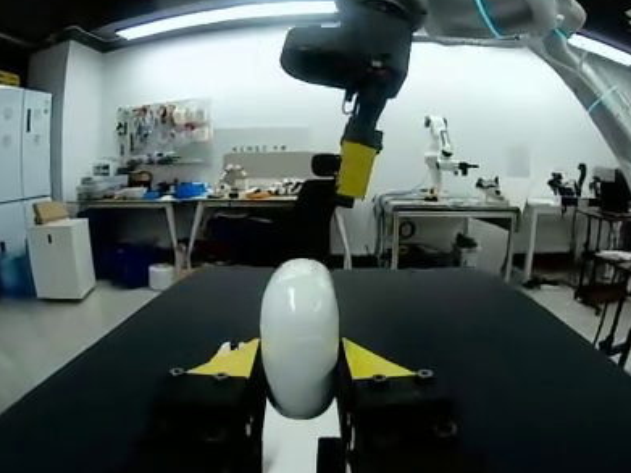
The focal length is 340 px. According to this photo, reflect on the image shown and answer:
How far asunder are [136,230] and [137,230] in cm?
2.1

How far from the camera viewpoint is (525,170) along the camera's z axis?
8.311 ft

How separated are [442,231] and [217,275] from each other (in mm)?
2798

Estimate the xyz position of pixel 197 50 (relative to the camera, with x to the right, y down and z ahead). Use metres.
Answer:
(-1.236, -1.938, 3.043)

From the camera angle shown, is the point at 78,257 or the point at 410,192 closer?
the point at 78,257

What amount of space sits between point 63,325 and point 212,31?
310.7 cm

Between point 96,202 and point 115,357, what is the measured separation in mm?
3072

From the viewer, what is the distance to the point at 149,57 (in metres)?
3.08

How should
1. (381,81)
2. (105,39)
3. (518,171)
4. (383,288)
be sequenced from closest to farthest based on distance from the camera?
(381,81), (383,288), (518,171), (105,39)

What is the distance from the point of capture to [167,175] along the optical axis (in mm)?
3240

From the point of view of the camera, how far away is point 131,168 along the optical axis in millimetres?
3240

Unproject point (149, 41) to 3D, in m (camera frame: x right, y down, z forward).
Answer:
(-1.876, -2.181, 3.047)

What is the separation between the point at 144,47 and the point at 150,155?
1305mm

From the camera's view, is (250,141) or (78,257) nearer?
(78,257)

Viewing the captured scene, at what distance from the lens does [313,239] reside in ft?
7.35

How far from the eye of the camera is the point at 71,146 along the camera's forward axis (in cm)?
282.0

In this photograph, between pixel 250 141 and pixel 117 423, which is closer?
pixel 117 423

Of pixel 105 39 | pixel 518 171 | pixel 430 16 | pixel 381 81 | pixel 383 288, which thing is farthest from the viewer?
pixel 105 39

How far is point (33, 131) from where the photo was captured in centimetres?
233.0

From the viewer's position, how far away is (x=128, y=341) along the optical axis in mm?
407

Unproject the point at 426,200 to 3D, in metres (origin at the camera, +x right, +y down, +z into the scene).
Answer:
(0.834, -0.258, 2.447)

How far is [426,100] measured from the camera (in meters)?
2.93

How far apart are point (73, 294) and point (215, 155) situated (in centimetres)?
186.9
